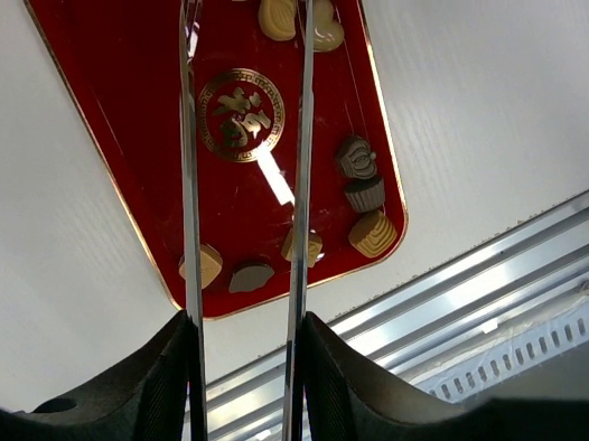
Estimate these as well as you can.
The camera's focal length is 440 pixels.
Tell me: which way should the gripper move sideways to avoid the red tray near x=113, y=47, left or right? Right.
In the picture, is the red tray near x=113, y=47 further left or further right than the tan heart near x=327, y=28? Left.
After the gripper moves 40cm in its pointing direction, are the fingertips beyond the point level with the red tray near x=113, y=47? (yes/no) Yes.
